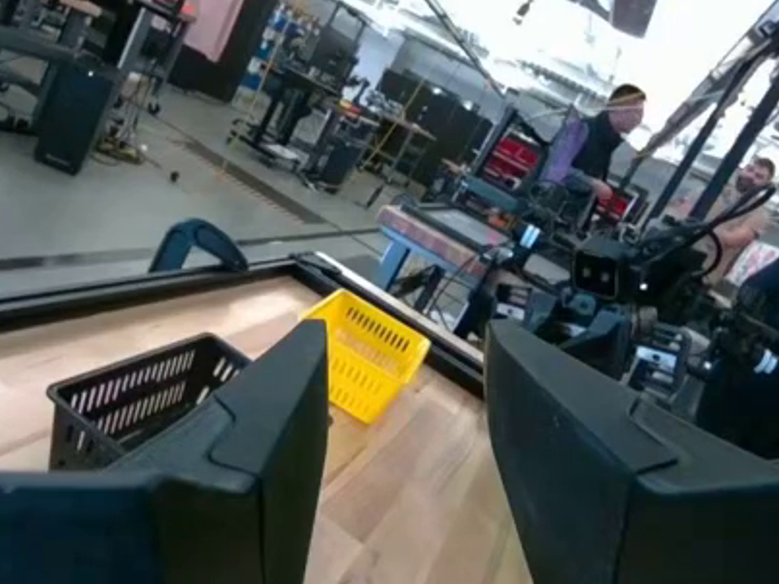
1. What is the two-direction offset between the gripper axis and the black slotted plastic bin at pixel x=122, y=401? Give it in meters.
0.151 meters to the left and 0.162 meters down
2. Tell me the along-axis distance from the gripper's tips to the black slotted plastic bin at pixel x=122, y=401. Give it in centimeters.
approx. 22.3 centimeters
